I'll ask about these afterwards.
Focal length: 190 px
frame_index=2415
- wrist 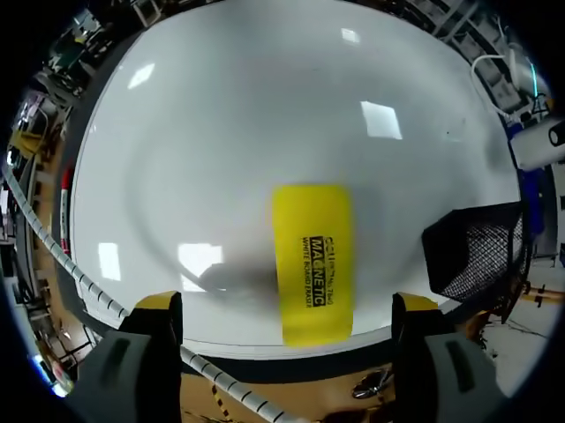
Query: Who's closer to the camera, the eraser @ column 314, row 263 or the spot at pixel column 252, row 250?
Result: the eraser @ column 314, row 263
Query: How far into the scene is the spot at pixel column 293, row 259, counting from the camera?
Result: about 10.9 cm
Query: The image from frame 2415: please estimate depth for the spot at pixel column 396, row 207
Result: about 14.2 cm
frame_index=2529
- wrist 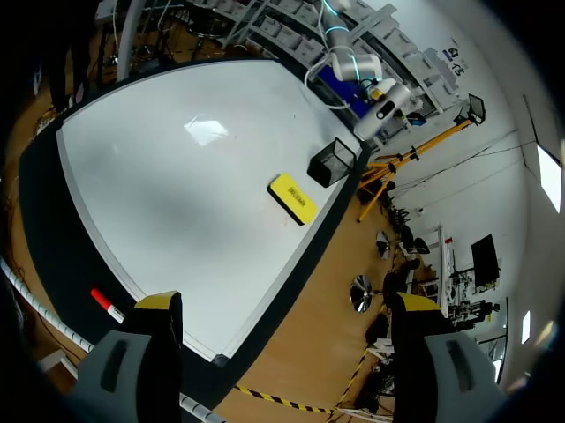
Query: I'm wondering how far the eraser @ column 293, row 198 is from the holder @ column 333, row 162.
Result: about 13.6 cm
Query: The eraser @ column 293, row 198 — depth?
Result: about 36.7 cm
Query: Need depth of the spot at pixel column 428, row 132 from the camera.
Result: about 162.7 cm
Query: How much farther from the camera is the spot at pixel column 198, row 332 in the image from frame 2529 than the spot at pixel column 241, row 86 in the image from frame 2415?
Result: 6.6 cm
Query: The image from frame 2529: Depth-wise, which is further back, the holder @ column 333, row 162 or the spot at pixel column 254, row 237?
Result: the holder @ column 333, row 162
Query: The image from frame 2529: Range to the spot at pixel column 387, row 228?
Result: about 231.6 cm
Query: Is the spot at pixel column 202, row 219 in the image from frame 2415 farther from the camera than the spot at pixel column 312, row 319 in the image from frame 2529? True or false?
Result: false
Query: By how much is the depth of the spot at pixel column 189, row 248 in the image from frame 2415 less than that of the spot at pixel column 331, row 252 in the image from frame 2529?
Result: 139.2 cm
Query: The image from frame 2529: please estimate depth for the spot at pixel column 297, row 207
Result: about 36.8 cm
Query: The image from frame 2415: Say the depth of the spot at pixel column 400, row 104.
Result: about 15.1 cm
